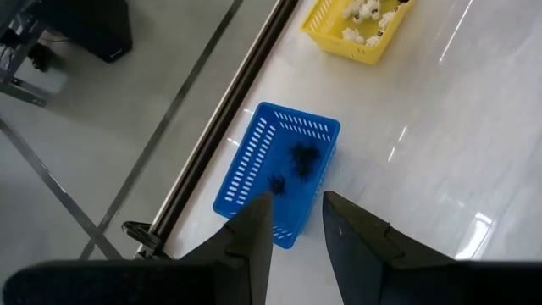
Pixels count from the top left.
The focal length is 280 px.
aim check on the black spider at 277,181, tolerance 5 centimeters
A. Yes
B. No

B

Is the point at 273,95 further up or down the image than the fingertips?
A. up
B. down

A

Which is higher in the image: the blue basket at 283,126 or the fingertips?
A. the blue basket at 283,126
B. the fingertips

A

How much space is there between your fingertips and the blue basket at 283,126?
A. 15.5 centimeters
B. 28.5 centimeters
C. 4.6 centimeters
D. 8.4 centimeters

B

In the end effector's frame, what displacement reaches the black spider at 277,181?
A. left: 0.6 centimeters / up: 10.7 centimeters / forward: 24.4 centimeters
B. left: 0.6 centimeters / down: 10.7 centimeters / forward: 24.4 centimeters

B

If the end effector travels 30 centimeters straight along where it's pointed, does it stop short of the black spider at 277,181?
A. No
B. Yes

A

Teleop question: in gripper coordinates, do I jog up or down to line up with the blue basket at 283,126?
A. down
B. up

A

